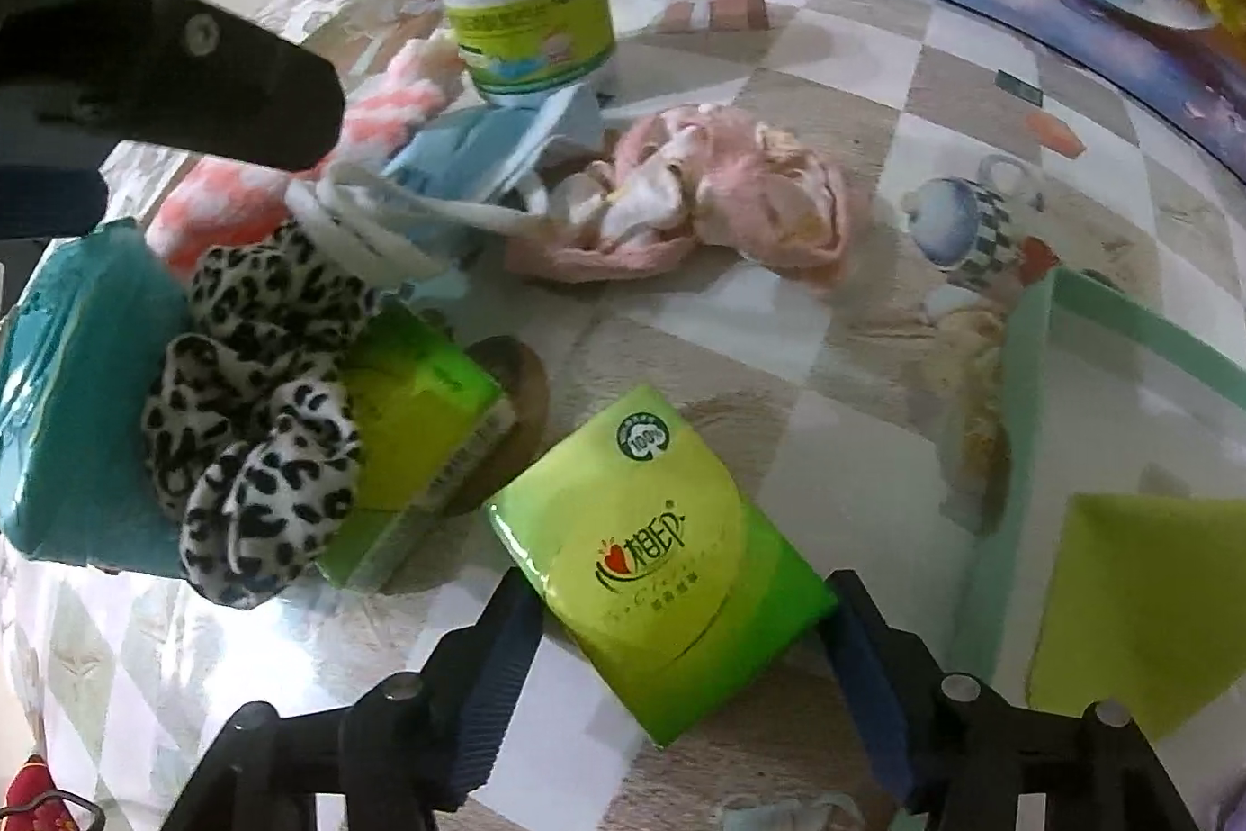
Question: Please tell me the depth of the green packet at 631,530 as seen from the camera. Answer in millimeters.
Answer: 106 millimeters from the camera.

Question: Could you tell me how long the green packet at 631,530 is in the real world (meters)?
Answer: Probably 0.061 meters.

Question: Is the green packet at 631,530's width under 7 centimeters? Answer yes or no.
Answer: yes

